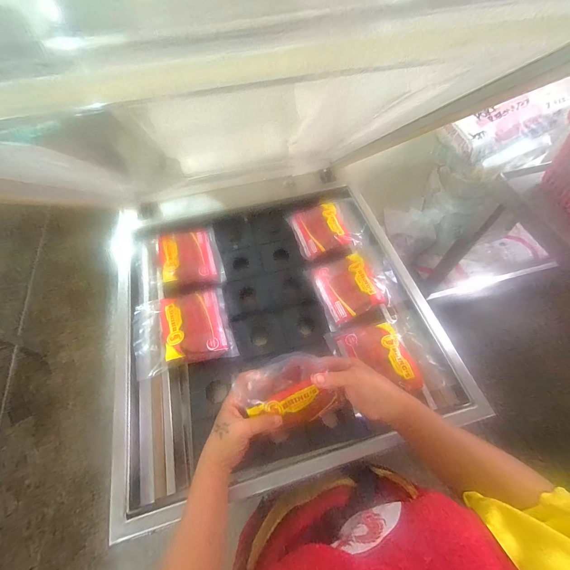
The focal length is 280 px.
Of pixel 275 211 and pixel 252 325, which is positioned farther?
pixel 275 211

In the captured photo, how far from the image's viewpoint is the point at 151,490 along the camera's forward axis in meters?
0.415

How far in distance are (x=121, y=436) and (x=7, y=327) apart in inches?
54.42

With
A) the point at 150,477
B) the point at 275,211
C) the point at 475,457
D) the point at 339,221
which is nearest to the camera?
the point at 475,457

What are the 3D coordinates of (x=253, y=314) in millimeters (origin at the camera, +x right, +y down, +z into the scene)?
(-65, 61, 577)

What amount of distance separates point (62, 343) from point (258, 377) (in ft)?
4.934

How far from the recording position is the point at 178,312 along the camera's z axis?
525 millimetres

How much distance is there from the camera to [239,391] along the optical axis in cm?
39.4

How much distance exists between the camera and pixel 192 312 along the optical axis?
20.85 inches

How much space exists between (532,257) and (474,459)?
5.243 feet

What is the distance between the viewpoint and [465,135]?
0.965m

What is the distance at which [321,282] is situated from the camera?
0.577m

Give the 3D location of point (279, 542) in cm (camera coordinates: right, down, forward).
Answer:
(-0.7, 31.0, 34.0)

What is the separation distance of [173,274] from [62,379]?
123.5cm

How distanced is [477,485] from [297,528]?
21.6 centimetres

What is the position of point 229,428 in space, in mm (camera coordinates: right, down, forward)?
(-73, 187, 368)

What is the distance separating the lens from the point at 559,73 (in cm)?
20.8

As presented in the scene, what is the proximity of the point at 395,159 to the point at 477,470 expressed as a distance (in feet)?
4.069

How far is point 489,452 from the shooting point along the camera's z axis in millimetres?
333

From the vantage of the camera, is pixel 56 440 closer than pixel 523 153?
No

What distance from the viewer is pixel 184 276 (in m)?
0.574

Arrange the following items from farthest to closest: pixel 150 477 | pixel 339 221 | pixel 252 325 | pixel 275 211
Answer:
1. pixel 275 211
2. pixel 339 221
3. pixel 252 325
4. pixel 150 477

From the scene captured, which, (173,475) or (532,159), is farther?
(532,159)
